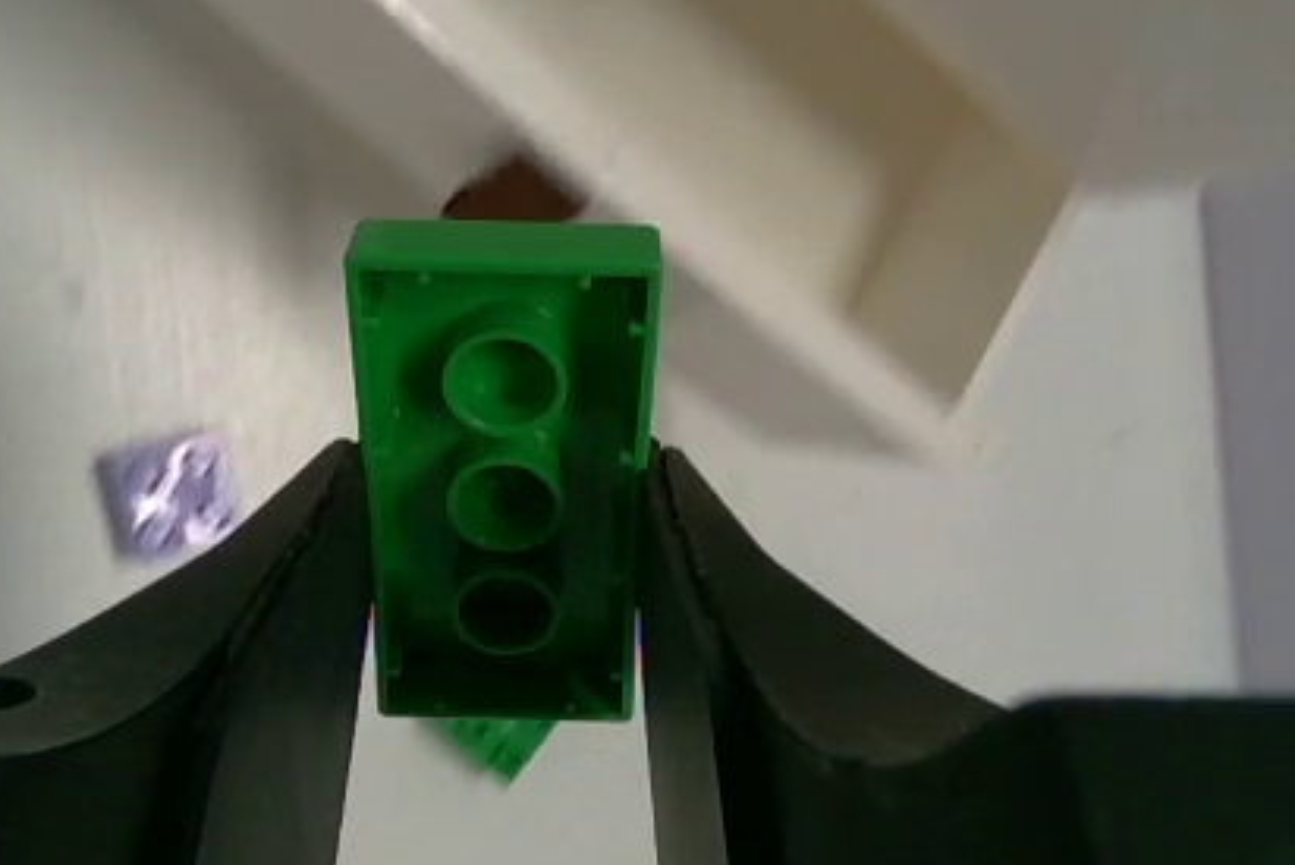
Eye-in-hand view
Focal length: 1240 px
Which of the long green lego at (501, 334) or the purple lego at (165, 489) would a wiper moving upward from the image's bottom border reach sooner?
the purple lego
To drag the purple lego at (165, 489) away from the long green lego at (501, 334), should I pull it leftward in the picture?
yes
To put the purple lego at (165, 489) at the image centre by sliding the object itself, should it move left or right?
right
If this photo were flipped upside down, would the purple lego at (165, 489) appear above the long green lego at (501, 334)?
yes
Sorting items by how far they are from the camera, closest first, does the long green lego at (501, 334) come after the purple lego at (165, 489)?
no
